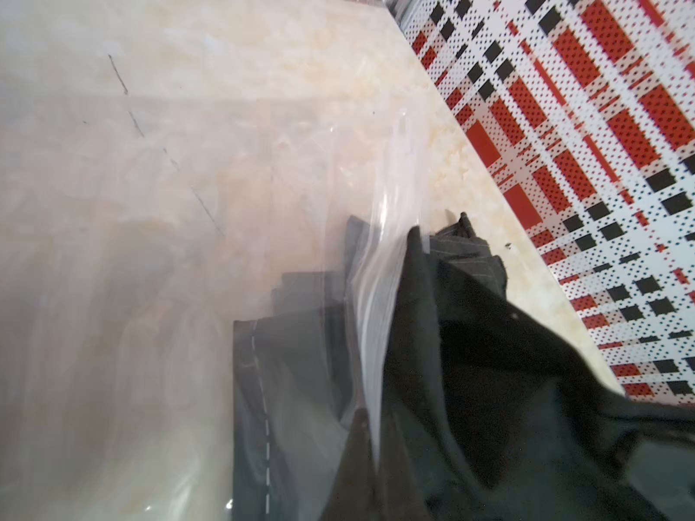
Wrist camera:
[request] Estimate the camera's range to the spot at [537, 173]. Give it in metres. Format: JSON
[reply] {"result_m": 0.417}
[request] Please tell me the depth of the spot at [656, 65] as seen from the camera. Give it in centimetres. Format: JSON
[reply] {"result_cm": 29.1}
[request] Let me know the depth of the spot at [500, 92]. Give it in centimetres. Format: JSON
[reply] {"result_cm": 41.8}
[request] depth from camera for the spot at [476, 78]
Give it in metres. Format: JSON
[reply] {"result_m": 0.439}
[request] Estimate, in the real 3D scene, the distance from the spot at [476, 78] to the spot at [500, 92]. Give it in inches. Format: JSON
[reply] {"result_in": 1.8}
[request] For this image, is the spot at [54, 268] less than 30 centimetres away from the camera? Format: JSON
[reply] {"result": true}
